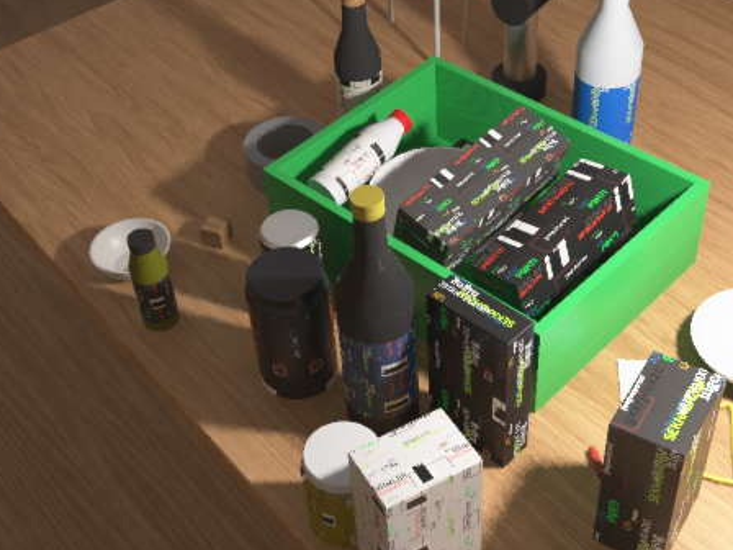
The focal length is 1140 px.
The distance between the lens and the box at pixel (x=418, y=506) is 0.95 m.
Straight-line distance, the box at pixel (x=418, y=506) to the bottle at pixel (x=609, y=56): 0.62 m.
The bottle at pixel (x=609, y=56) has a depth from the camera of 1.31 m.
As the crow flies, the spot at (x=617, y=180) to the spot at (x=534, y=23) is 0.35 m.
The photo places the spot at (x=210, y=542) at a depth of 2.01 m.
The depth of the spot at (x=521, y=169) is 1.24 m.
